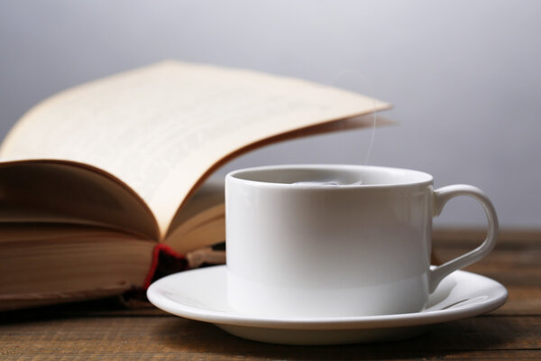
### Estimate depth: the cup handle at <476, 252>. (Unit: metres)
Roughly 0.427 m.

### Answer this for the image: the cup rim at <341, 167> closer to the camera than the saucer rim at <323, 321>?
no

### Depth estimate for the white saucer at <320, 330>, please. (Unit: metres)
It's 0.378 m away.

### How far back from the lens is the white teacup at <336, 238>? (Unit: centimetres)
It's 38.8 cm away.

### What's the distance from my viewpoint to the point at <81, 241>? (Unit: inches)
Estimated at 18.4 in.

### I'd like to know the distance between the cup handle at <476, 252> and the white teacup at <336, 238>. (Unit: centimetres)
Just about 7.4 cm.

